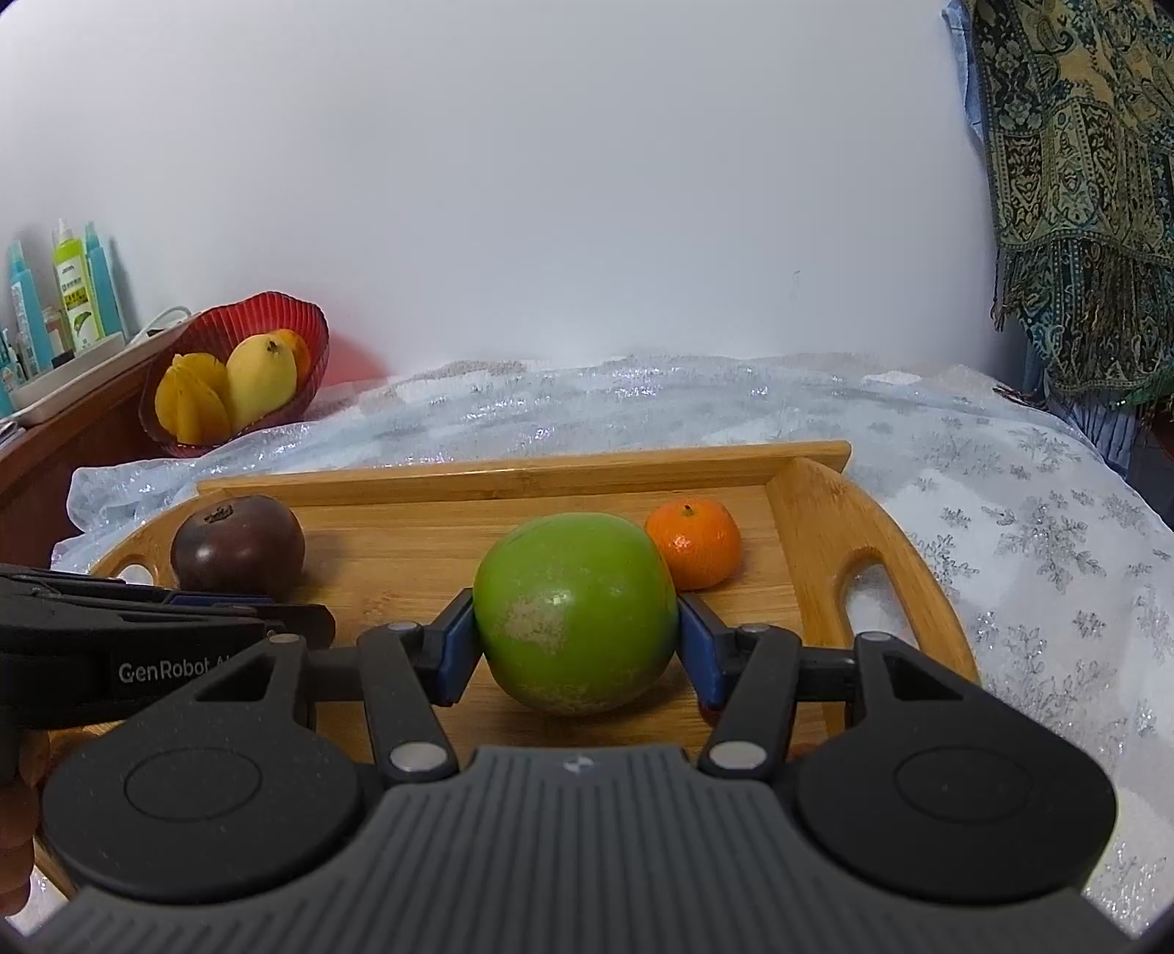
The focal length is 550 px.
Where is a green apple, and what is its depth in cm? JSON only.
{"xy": [572, 594], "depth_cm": 11.4}
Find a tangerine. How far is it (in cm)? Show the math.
Pixel: (695, 534)
Endpoints: (676, 500), (720, 582)
Size in pixels = sqrt((720 - 676)**2 + (582 - 500)**2) = 93 px
True size ~ 3.4 cm
Distance from the camera = focal length * true size / size in pixels = 550 * 3.4 / 93 = 20.1 cm
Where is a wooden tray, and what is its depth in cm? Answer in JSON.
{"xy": [393, 538], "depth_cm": 25.1}
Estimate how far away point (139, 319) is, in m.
0.60
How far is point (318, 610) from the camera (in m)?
0.17
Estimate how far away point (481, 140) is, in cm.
46.5
